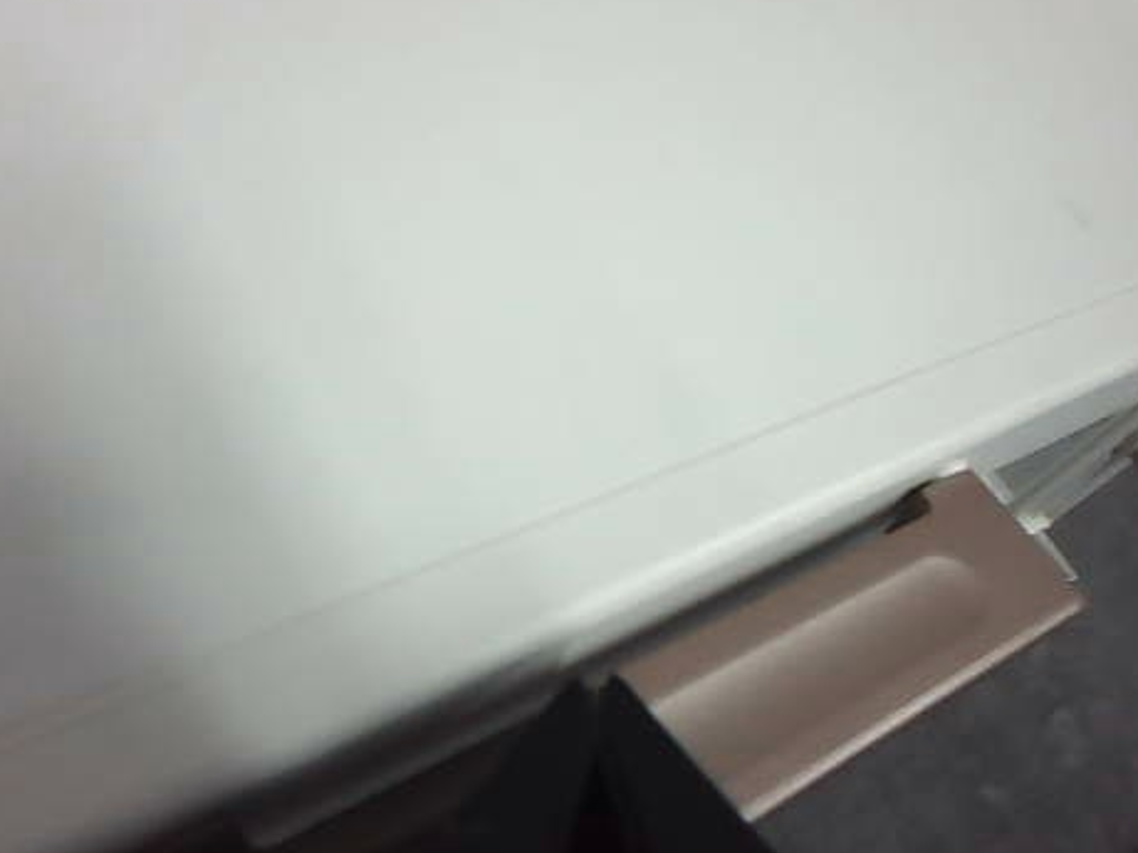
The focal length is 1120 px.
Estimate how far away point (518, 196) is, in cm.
16.3
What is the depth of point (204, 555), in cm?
12.0
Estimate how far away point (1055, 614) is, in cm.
16.6
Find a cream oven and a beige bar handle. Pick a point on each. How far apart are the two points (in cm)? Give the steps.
Cream oven: at (409, 216), depth ≈ 15.4 cm
Beige bar handle: at (877, 636), depth ≈ 15.4 cm
Gap across the image ≈ 8.6 cm
Depth gap = 15.4 - 15.4 = 0.0 cm
Total distance = sqrt(gap across the image^2 + depth gap^2) = sqrt(8.6^2 + 0.0^2) = 8.6 cm
